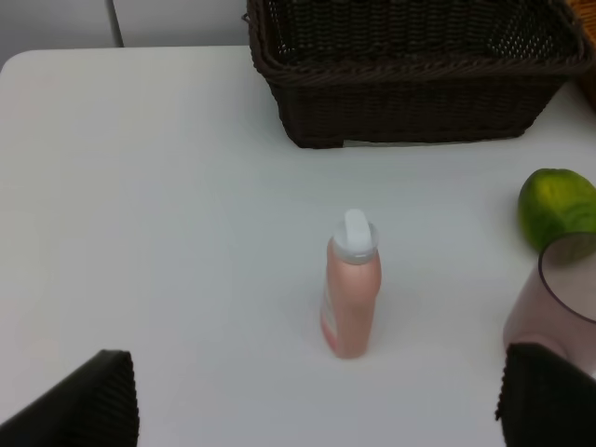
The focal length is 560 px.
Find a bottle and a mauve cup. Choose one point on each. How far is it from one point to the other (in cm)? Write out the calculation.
Bottle: pixel (352, 284), depth ≈ 34.0 cm
Mauve cup: pixel (553, 314), depth ≈ 33.4 cm
Offset across the image ≈ 11.8 cm
Depth offset = 34.0 - 33.4 = 0.6 cm
Straight-line distance = √(offset across the image² + depth offset²) = √(11.8² + 0.6²) = 11.8 cm
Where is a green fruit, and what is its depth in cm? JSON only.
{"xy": [557, 199], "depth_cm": 43.6}
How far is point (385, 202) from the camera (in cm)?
49.9
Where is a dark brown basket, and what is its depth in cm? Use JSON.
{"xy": [360, 70], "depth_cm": 45.0}
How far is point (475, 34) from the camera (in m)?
0.612
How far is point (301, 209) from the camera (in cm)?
49.0
